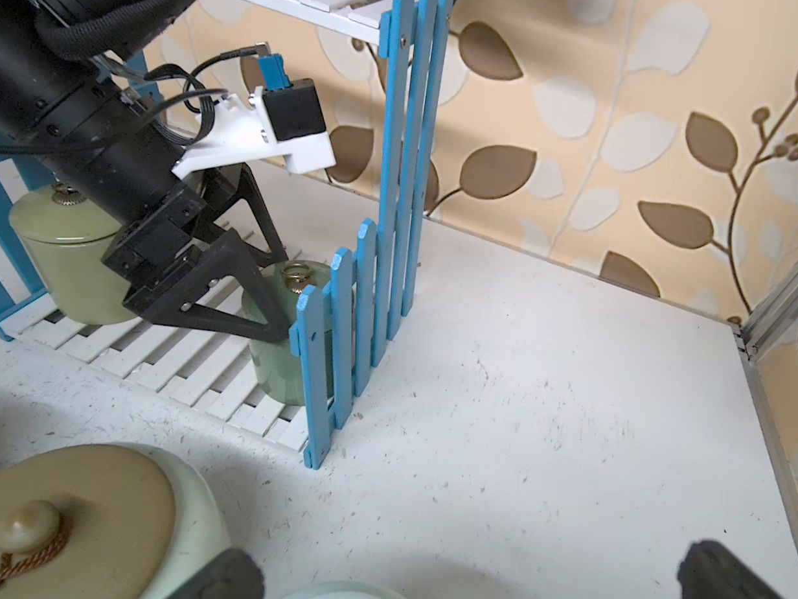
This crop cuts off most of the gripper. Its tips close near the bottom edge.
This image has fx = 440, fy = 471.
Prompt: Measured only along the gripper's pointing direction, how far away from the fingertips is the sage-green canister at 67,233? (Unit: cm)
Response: 25.3 centimetres

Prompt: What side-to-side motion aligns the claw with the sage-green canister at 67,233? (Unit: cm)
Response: left 29.9 centimetres

